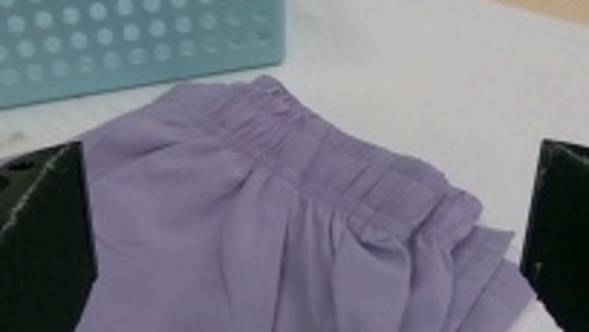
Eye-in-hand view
farther from lens, the spot at (293, 44) or the spot at (422, 186) - the spot at (293, 44)
the spot at (174, 111) or the shorts @ (255, 290) in front - the shorts @ (255, 290)
sensor-to-spot at (443, 99) distance - 35.7 cm
the spot at (220, 267) z distance from camera - 25.3 cm
true distance the spot at (422, 186) to the shorts @ (255, 290) - 8.0 cm
estimated depth of the spot at (287, 160) - 28.1 cm
dist the spot at (287, 160) to the spot at (293, 44) - 15.5 cm
the spot at (321, 249) observed depth - 24.5 cm
